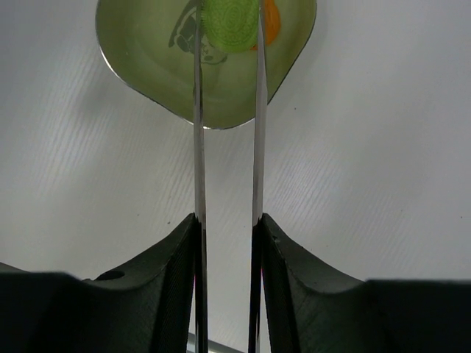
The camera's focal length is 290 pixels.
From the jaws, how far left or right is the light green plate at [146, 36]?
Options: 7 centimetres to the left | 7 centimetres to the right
7 centimetres to the left
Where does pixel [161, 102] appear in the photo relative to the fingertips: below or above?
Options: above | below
above
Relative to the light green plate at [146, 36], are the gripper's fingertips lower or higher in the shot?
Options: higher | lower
lower
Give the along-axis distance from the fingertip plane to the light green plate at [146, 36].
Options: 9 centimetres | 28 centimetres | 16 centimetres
16 centimetres
